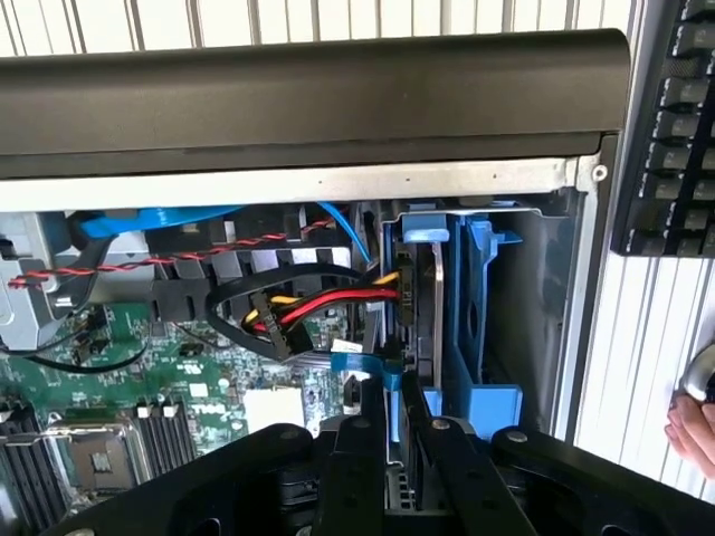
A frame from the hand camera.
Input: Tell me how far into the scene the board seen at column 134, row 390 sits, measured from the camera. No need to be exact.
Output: 0.35 metres
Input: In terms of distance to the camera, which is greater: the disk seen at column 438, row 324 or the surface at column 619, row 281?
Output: the surface at column 619, row 281
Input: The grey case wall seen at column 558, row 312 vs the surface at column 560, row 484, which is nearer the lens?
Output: the surface at column 560, row 484
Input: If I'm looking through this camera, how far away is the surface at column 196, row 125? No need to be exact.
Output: 0.14 metres
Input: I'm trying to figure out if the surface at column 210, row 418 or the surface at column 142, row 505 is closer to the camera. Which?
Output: the surface at column 142, row 505
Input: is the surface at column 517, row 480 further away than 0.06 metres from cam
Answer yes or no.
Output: yes
